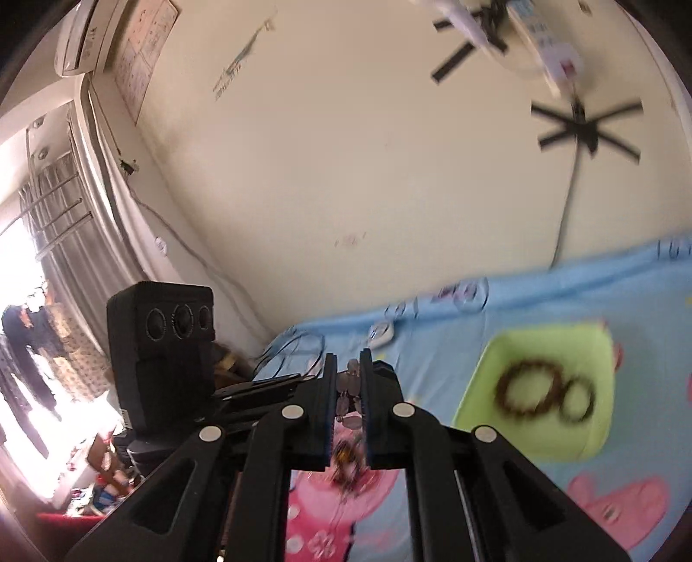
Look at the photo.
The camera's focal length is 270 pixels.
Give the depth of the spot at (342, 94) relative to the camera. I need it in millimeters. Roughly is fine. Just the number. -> 368
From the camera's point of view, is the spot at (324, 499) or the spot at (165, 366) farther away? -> spot at (324, 499)
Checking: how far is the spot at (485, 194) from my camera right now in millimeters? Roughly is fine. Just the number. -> 366
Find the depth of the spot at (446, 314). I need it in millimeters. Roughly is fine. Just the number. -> 486
